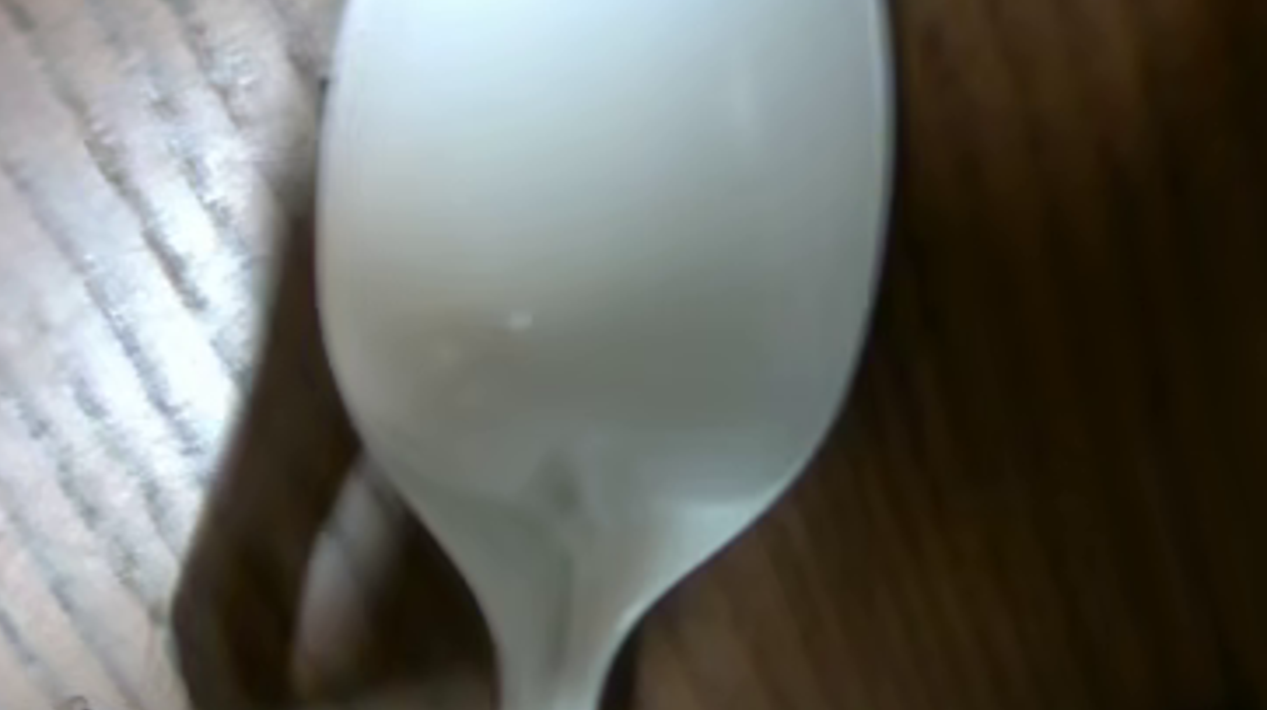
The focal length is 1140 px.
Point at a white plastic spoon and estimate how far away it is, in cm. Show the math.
Location: (593, 208)
Opposite edges: (337, 377), (852, 377)
Span in pixels = 852 − 337 = 515 px
Physical span ≈ 3.8 cm
Depth = focal length × physical span / span in pixels = 1140 × 3.8 / 515 = 8.4 cm
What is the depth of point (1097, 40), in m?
0.073
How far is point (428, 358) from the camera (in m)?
0.084
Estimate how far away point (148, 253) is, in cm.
8.4
